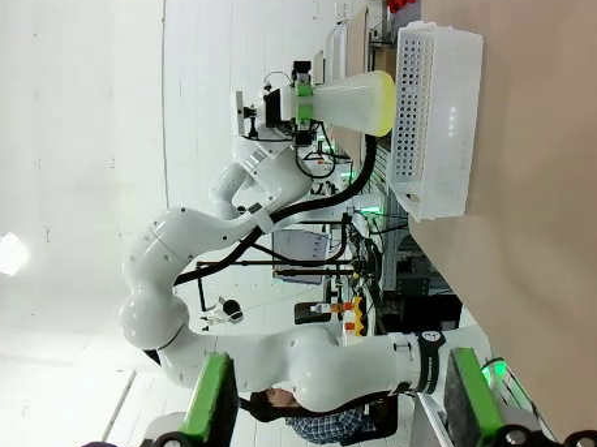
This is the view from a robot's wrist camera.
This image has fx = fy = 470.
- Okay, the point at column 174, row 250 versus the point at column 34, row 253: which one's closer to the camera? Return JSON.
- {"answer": "point at column 174, row 250"}
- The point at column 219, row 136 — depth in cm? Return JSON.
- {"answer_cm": 432}
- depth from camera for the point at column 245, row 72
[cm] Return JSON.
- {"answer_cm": 417}
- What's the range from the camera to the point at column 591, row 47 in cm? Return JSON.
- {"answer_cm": 35}
